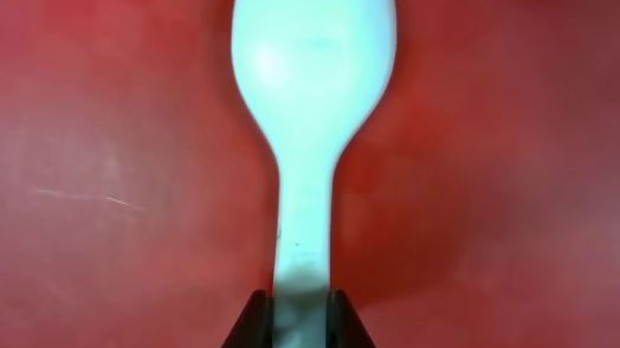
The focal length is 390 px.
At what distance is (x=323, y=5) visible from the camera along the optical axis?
0.077m

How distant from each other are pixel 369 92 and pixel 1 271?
0.114m

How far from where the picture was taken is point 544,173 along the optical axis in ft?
0.314

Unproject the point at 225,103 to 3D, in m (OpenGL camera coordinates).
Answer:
(-0.021, 0.018, -0.095)

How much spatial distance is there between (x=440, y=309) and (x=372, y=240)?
2.8 cm

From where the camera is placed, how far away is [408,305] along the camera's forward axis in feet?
0.342

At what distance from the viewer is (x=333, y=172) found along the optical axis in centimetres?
8.8

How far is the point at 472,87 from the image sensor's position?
0.091 metres

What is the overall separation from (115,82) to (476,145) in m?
0.091

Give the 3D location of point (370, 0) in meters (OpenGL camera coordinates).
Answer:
(0.012, 0.035, -0.078)

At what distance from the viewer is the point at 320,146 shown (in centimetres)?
8.5

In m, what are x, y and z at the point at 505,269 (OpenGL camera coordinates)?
(0.051, -0.025, -0.102)

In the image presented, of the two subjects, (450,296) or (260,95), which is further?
(450,296)

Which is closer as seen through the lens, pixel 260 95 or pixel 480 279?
pixel 260 95

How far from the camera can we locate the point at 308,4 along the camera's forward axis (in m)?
0.077

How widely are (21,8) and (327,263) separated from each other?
0.319ft

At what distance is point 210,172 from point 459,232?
0.066 m

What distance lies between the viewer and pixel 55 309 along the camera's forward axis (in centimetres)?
10.9

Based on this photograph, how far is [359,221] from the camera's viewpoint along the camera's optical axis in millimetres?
96

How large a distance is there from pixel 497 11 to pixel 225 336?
10.9 cm
